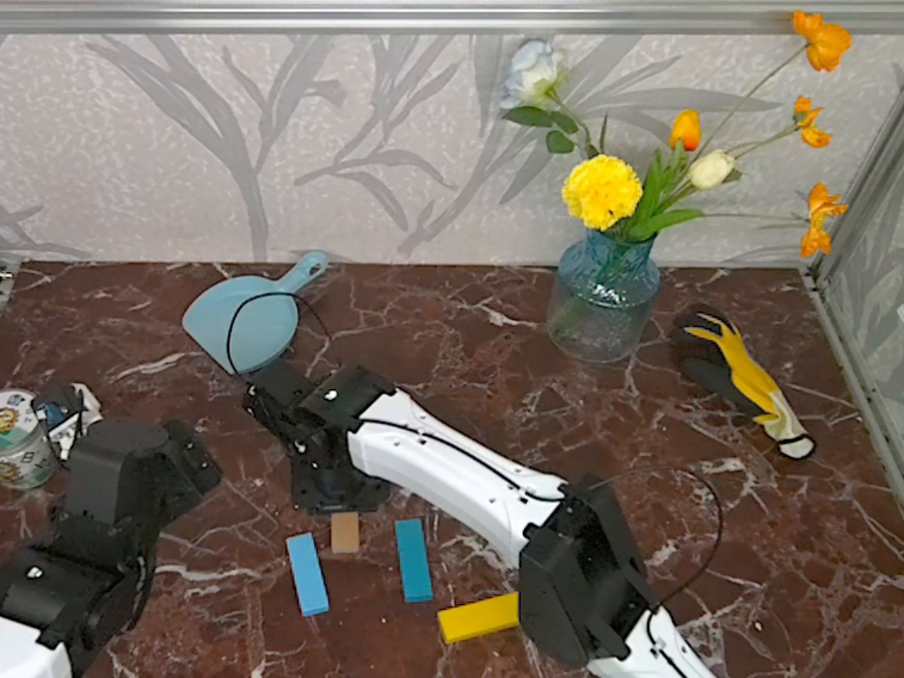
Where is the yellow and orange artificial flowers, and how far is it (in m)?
(606, 189), 0.890 m
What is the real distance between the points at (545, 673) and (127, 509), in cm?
48.8
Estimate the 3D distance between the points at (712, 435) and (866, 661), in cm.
28.9
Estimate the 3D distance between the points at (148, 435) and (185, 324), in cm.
55.2
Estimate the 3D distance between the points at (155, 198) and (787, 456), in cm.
86.1
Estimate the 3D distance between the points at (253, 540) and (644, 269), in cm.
55.5
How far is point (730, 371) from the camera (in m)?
1.066
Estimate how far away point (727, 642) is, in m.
0.895
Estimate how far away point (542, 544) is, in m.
0.627
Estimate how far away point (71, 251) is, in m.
1.254
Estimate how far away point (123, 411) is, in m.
1.096
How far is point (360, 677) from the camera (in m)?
0.878
